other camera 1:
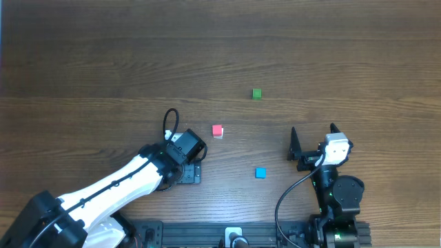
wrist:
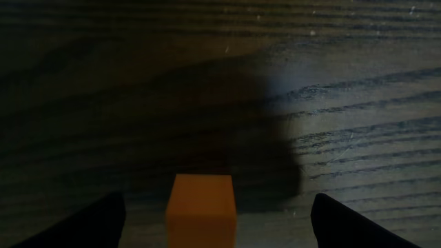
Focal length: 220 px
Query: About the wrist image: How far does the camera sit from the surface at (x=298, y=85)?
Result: approx. 9.1 cm
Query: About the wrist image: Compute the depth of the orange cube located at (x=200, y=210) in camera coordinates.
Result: approx. 7.4 cm
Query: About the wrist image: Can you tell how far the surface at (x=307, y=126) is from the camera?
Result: approx. 9.6 cm
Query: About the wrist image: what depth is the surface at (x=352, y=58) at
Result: approx. 8.8 cm
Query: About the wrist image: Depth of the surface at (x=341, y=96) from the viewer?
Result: approx. 9.2 cm
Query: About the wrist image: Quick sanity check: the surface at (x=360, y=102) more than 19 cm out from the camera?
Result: no
